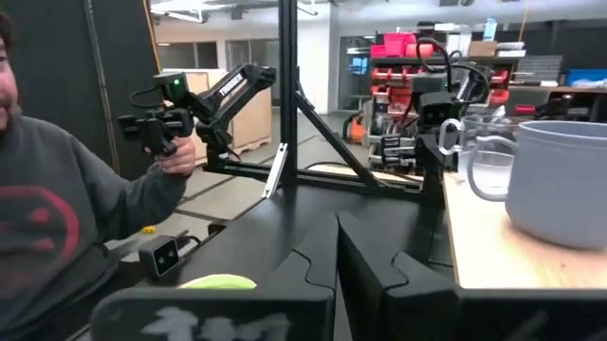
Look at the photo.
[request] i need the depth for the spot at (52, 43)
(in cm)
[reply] 193.2 centimeters
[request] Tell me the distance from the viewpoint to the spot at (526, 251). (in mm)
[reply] 250 millimeters
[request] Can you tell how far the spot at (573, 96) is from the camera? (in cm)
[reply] 246.8 centimeters
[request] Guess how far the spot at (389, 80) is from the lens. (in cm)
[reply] 192.9 centimeters
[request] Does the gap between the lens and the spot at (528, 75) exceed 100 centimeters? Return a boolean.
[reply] true
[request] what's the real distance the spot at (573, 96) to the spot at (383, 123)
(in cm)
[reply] 171.8 centimeters
